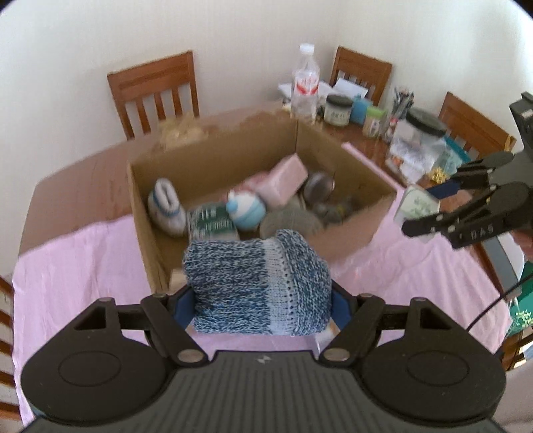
Quick one: is the blue-and-white plush toy @ (247, 211) under 10 cm wide? Return a boolean.

True

Estimate how far the blue-and-white plush toy @ (247, 211) lies from the brown cardboard box @ (202, 169) in the physical scene. [cm] Digits only.

11.7

